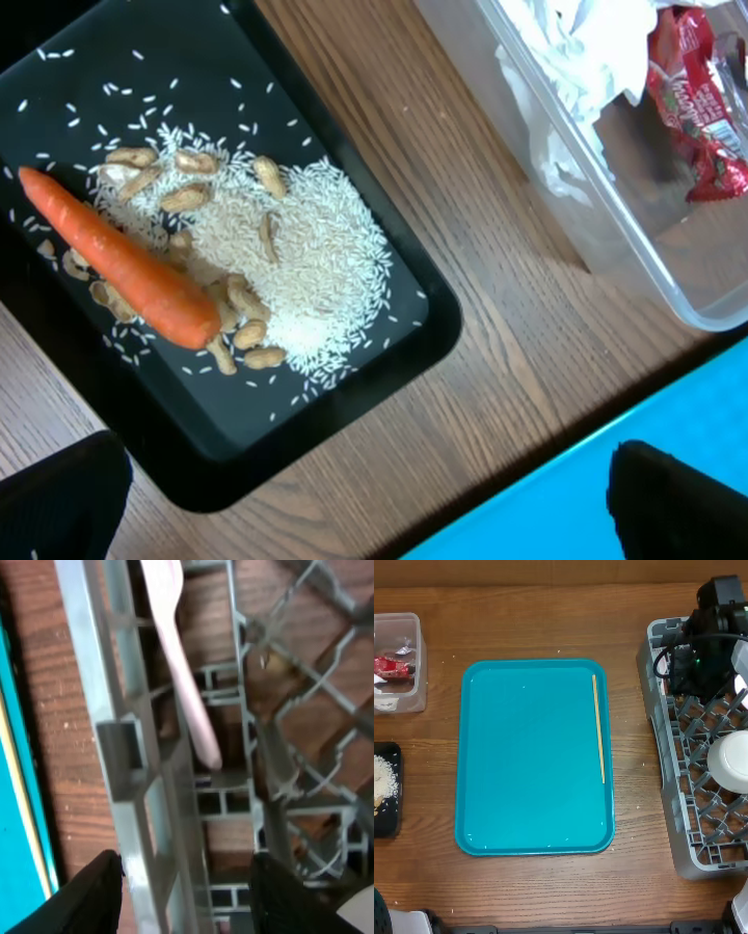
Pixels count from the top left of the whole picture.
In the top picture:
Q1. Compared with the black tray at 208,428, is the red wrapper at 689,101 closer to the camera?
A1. yes

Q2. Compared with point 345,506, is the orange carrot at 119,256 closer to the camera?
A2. yes

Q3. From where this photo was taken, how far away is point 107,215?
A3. approximately 11.0 in

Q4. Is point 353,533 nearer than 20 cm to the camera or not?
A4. no

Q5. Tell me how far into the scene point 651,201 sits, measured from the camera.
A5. approximately 12.1 in

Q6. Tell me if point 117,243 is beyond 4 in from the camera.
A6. yes

